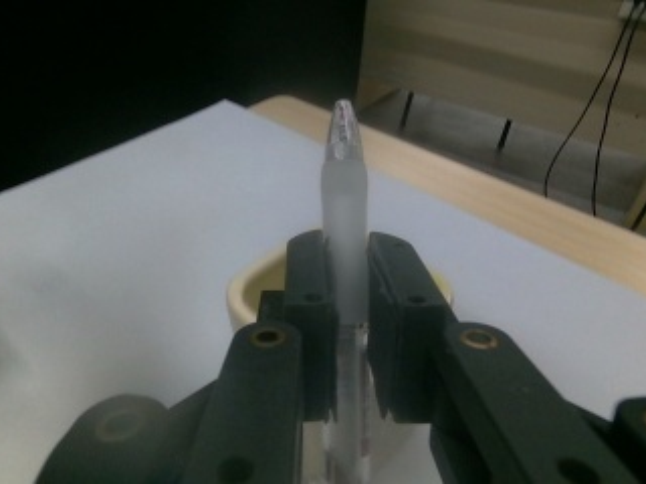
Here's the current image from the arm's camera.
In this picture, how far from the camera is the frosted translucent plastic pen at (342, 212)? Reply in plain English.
The distance from the camera to the frosted translucent plastic pen at (342, 212) is 9 cm.
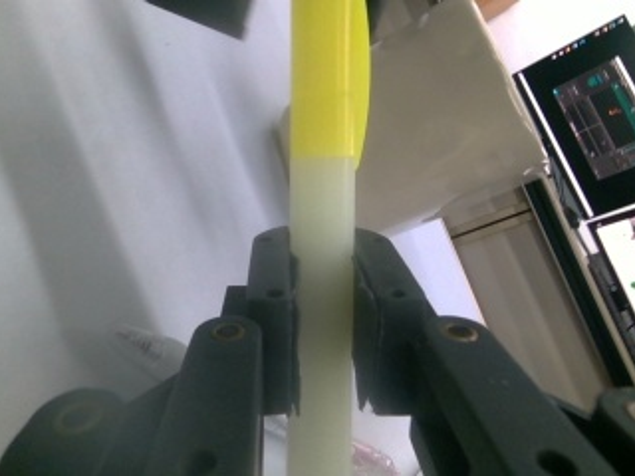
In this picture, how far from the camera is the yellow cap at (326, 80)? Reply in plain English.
The distance from the camera to the yellow cap at (326, 80) is 9 cm.
